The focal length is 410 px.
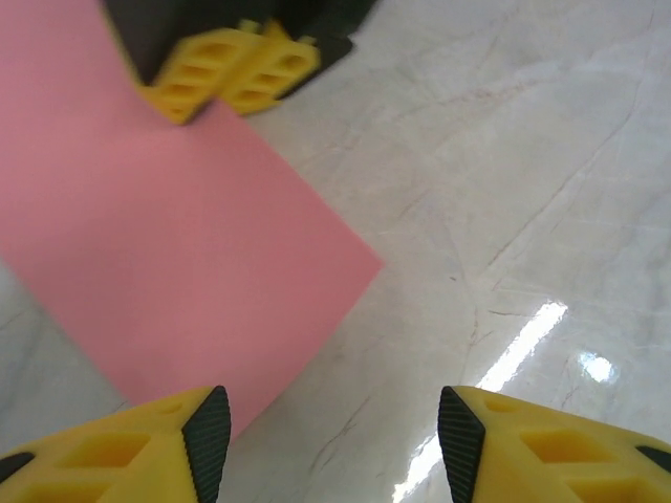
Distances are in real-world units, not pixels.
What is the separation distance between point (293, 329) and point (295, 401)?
0.03m

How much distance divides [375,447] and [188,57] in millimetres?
137

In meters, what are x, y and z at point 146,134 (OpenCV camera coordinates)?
(-0.071, -0.046, 0.159)

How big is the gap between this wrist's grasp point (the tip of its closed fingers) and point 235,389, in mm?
63

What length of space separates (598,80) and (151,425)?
0.22 meters

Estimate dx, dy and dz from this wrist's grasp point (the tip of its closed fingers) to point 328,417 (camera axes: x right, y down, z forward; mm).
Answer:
(-1, 23, 52)

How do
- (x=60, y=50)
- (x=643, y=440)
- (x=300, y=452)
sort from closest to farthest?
(x=643, y=440) → (x=300, y=452) → (x=60, y=50)

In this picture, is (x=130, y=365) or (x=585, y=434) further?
(x=130, y=365)

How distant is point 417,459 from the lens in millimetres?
144

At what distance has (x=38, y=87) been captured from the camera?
0.528ft

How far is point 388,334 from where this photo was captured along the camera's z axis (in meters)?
0.15

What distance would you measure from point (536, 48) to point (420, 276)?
0.12m

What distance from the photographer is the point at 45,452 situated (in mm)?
64

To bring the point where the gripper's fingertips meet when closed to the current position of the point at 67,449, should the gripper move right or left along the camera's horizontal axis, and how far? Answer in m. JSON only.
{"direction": "left", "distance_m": 0.042}

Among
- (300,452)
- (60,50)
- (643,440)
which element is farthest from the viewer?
(60,50)

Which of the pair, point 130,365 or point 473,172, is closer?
point 130,365

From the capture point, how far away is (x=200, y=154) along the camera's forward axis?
158 mm

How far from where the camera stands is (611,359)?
0.16 metres

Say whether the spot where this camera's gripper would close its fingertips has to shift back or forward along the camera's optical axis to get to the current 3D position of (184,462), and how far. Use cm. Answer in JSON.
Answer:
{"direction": "back", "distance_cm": 2.5}

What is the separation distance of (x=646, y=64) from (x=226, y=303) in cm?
21.2

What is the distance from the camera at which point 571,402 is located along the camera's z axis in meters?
0.15

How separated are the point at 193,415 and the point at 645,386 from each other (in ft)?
0.55

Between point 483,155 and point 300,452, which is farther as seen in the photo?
point 483,155

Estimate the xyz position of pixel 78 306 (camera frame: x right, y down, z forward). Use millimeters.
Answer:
(-91, 19, 148)

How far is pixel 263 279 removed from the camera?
153mm

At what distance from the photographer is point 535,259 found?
162mm

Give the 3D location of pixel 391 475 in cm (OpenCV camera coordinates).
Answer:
(2.2, 7.7, 14.2)
